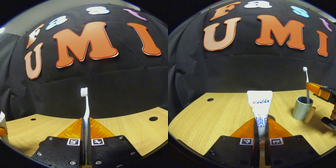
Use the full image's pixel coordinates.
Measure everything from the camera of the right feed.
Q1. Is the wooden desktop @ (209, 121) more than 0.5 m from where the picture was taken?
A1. No.

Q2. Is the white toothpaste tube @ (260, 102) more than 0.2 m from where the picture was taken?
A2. No.

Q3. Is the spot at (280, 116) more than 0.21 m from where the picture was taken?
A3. Yes.

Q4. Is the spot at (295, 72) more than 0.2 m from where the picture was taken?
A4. Yes.

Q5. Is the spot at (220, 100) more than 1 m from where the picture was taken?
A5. No.

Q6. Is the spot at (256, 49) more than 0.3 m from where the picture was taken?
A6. Yes.

